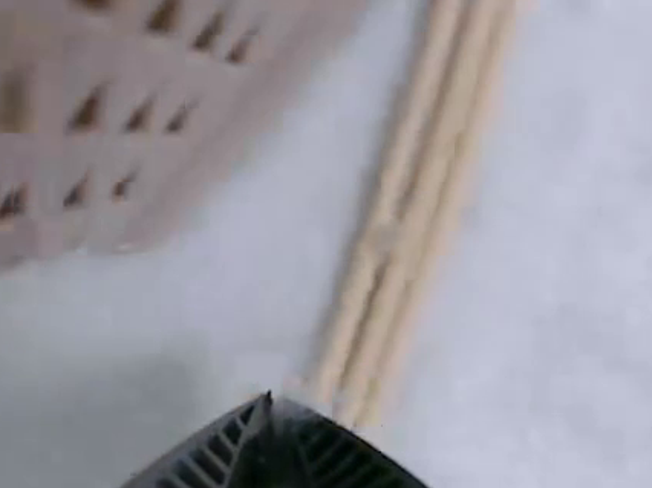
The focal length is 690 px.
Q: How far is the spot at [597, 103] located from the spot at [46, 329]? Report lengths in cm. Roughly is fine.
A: 14 cm
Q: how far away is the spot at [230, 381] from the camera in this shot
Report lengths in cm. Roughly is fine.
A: 17 cm
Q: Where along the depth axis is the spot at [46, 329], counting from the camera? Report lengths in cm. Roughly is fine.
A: 17 cm
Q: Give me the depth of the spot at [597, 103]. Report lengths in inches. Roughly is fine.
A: 6 in
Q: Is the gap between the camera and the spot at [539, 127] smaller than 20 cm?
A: yes
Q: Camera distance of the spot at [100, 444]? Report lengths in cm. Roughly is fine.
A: 17 cm
